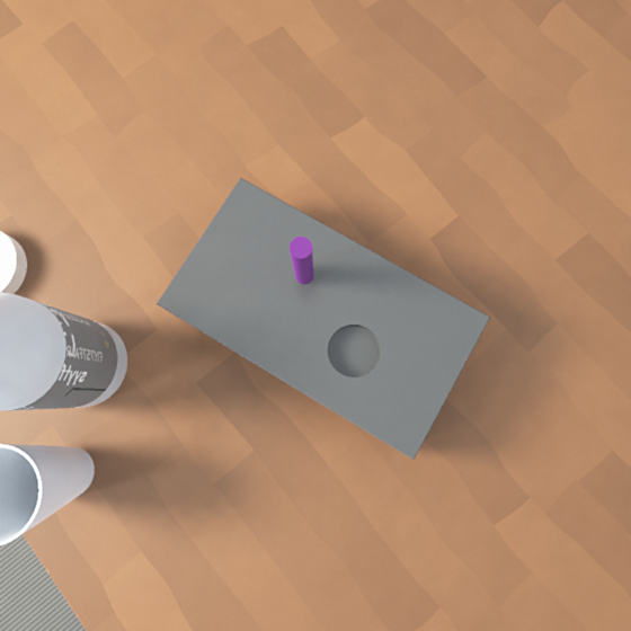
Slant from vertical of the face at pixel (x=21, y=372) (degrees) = 32
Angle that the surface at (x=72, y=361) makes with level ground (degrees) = 90
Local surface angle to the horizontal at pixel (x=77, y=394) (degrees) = 90
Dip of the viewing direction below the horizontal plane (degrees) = 80
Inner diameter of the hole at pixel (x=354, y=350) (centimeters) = 3
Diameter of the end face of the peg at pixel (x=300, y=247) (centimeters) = 1
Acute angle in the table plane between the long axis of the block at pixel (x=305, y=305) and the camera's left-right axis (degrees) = 31
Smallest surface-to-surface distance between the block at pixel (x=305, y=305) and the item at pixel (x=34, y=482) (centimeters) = 10
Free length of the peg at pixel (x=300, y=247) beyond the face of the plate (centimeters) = 5
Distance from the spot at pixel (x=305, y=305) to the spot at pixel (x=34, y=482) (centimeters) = 20
